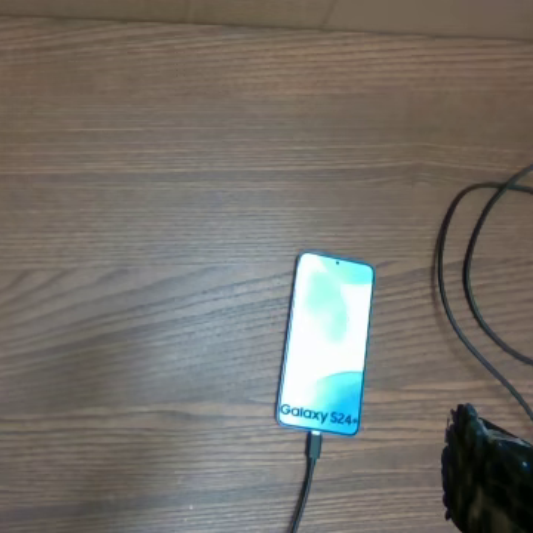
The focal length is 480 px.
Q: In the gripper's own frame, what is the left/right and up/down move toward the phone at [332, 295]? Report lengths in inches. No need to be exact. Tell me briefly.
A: Move the gripper 4 in right and 6 in down.
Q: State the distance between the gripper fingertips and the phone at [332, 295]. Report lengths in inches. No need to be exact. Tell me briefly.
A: It's 14 in.
